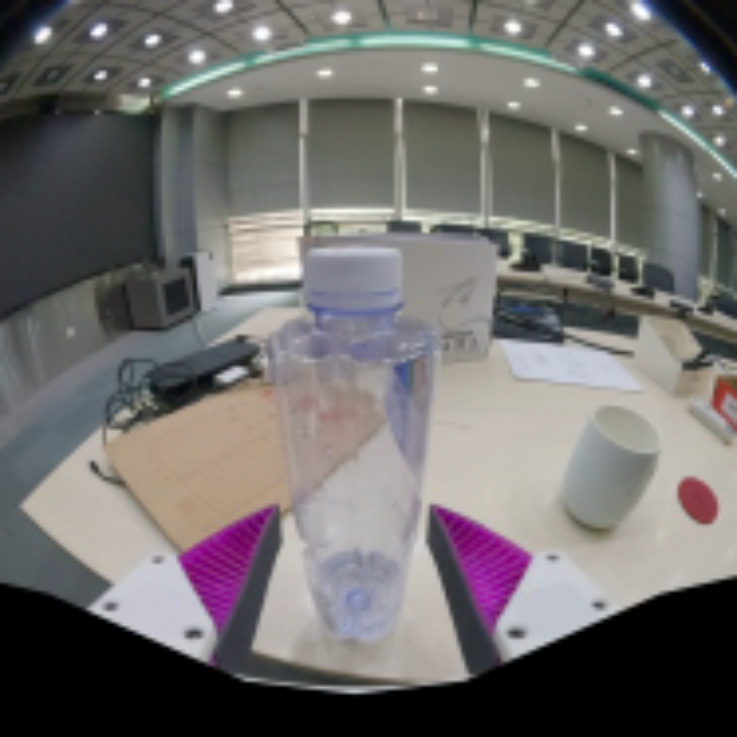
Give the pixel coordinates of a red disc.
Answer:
[699,506]

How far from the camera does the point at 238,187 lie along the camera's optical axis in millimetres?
4479

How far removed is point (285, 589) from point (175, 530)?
0.113m

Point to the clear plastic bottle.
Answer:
(344, 435)

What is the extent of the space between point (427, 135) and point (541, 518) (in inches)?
217.75

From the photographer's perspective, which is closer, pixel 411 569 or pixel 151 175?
pixel 411 569

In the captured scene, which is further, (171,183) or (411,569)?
(171,183)

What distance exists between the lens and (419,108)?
411.9 centimetres

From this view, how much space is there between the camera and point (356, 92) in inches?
148.47

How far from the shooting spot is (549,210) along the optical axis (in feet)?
15.485

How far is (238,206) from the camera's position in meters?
4.607

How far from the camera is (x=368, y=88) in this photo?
3621 millimetres

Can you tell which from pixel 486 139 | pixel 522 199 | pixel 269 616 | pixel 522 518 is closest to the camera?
pixel 269 616

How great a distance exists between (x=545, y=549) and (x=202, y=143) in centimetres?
520.0

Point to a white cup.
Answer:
(612, 467)

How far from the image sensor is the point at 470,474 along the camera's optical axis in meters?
0.343

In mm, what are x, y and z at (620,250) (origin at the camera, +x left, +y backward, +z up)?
(-4772, -4847, 2270)

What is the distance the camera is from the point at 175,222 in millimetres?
3674

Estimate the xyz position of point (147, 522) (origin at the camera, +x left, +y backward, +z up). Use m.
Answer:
(0.214, -0.258, -0.148)

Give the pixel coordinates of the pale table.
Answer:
[506,423]

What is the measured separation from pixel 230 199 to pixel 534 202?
15.846ft
